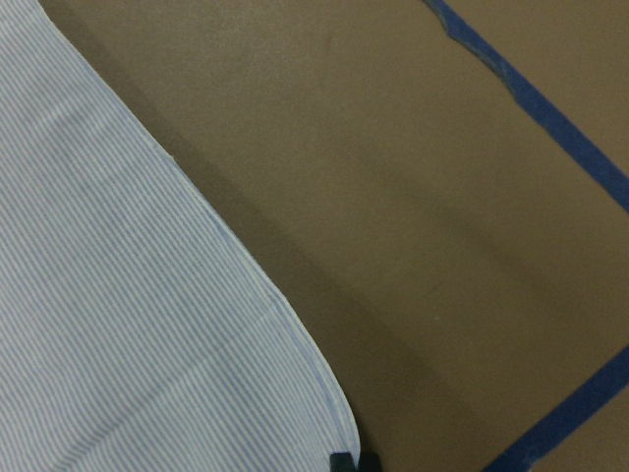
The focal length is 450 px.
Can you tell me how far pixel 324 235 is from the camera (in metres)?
0.190

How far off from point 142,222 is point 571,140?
7.24 inches

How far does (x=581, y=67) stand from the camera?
0.618 feet

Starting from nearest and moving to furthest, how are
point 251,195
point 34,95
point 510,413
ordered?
point 510,413 < point 251,195 < point 34,95

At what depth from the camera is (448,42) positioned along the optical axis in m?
0.197

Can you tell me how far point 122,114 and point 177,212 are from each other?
55 mm

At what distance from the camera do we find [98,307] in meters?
0.196

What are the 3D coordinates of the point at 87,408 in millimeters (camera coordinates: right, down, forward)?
(-93, 71, 185)

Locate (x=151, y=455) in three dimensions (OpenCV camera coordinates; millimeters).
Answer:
(-64, 87, 178)

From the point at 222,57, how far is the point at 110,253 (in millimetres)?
102

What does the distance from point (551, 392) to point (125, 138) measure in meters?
0.206

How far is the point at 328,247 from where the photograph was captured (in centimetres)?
18.9

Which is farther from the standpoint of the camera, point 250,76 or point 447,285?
point 250,76

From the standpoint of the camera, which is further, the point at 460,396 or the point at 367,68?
the point at 367,68

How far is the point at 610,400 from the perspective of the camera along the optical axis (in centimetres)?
16.6

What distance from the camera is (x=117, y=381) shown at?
18.7cm

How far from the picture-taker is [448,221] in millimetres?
184

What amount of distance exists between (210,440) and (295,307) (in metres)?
0.060

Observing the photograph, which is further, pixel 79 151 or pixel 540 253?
pixel 79 151

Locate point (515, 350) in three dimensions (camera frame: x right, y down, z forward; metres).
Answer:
(0.076, 0.044, 0.174)

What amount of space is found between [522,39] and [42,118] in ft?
0.722

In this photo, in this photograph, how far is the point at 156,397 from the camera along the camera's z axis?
18.3 centimetres

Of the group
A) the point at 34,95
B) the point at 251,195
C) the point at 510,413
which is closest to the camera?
the point at 510,413
